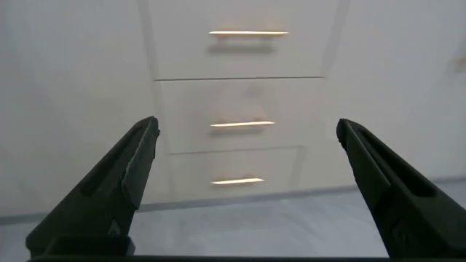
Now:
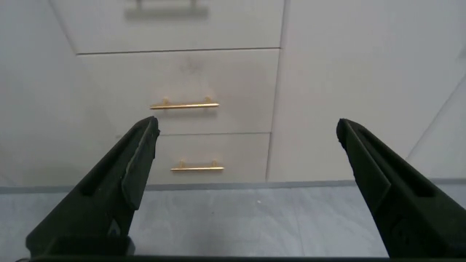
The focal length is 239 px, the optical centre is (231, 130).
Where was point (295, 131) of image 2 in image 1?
[321, 144]
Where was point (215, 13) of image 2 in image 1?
[280, 50]
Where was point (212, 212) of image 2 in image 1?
[248, 223]
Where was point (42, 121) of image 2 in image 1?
[100, 143]
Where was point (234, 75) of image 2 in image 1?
[284, 98]
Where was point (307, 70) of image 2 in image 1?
[338, 94]
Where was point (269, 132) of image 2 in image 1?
[300, 146]
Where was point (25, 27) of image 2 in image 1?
[120, 58]
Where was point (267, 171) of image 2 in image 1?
[292, 181]
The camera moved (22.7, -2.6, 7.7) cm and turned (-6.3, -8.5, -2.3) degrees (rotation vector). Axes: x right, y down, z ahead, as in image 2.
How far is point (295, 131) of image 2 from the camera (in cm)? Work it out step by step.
Match in image 1: (321, 144)
Lens distortion: small
Without the rotation = (321, 144) rotated by (6.3, 8.5, 2.3) degrees = (364, 122)
Disparity in x = 364 − 295 = 69 px
Pixels from centre = 364 − 231 = 133 px
Depth = (focal length × move right − pixels from centre × move ahead) / disparity = (239 × 22.7 − 133 × 7.7) / 69 = (5425.3 − 1024.1) / 69 = 4401.2 / 69 = 63.8 cm
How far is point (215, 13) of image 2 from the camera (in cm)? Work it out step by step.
Match in image 1: (280, 50)
Lens distortion: small
Without the rotation = (280, 50) rotated by (6.3, 8.5, 2.3) degrees = (326, 18)
Disparity in x = 326 − 215 = 111 px
Pixels from centre = 326 − 231 = 95 px
Depth = (focal length × move right − pixels from centre × move ahead) / disparity = (239 × 22.7 − 95 × 7.7) / 111 = (5425.3 − 731.5) / 111 = 4693.8 / 111 = 42.3 cm
